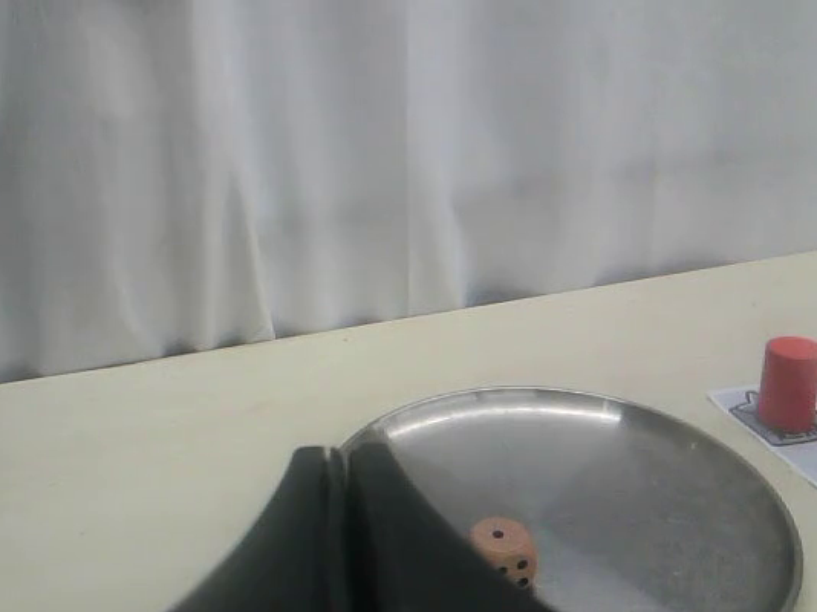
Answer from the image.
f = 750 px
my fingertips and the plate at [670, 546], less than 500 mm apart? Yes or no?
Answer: Yes.
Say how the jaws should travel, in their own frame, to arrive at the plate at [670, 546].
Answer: 172 mm right, 173 mm down, 233 mm forward.
